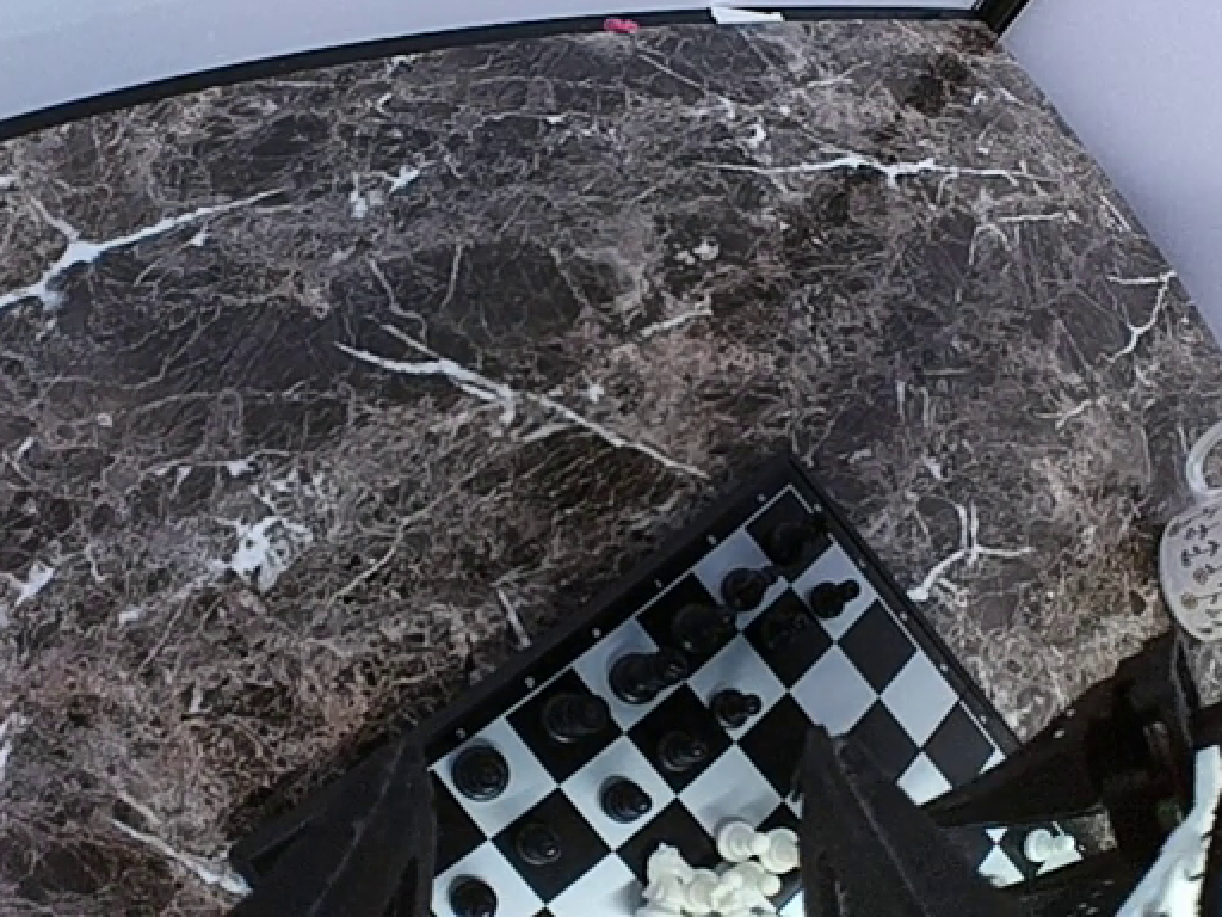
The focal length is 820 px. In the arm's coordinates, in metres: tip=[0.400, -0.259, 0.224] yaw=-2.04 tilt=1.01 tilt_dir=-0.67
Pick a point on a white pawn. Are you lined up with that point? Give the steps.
White pawn: at (743, 844)
Spot straight below the gripper: (433, 793)
Gap right in the image ~ 0.109 m
Gap up in the image ~ -0.019 m
Image right, in the arm's axes = (cos(yaw), sin(yaw)) = (cos(-2.04), sin(-2.04)) = (-0.452, -0.892)
Image up, in the arm's axes = (-sin(yaw), cos(yaw)) = (0.892, -0.452)
Move = gap right * image right + gap up * image up = 0.109 * (-0.452, -0.892) + (-0.019) * (0.892, -0.452) = (-0.066, -0.089) m
Goal = tip + move = (0.400, -0.259) + (-0.066, -0.089) = (0.334, -0.348) m
Length of the move = sqrt((-0.066)**2 + (-0.089)**2) = 0.111 m
Lined up (within 0.02 m)? 0.111 >= 0.02, so no
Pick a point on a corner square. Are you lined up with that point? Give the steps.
Corner square: at (583, 846)
Spot straight below the gripper: (433, 793)
Gap right in the image ~ 0.052 m
Gap up in the image ~ -0.018 m
Image right, in the arm's axes = (cos(yaw), sin(yaw)) = (cos(-2.04), sin(-2.04)) = (-0.452, -0.892)
Image up, in the arm's axes = (-sin(yaw), cos(yaw)) = (0.892, -0.452)
Move = gap right * image right + gap up * image up = 0.052 * (-0.452, -0.892) + (-0.018) * (0.892, -0.452) = (-0.040, -0.038) m
Goal = tip + move = (0.400, -0.259) + (-0.040, -0.038) = (0.360, -0.297) m
Length of the move = sqrt((-0.040)**2 + (-0.038)**2) = 0.055 m
Lined up (within 0.02 m)? 0.055 >= 0.02, so no
